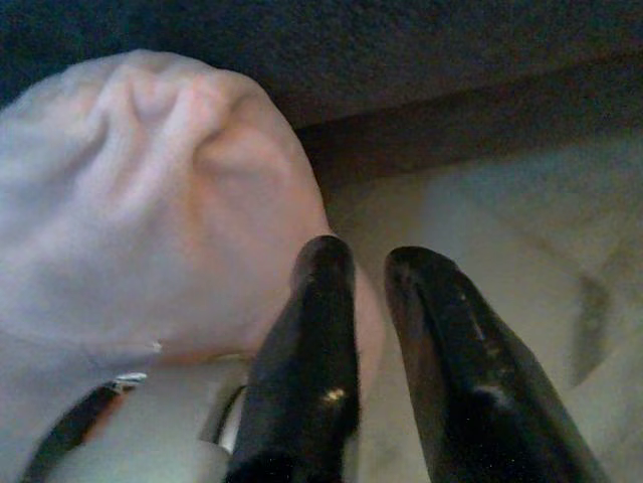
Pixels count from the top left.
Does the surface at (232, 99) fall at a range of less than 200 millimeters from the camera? Yes
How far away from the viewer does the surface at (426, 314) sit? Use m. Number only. 0.069
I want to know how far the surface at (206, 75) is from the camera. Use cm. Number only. 11.4
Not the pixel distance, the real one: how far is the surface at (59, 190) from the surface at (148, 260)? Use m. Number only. 0.031
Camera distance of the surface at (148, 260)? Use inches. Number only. 5.1
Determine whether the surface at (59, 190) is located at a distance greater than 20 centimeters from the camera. No
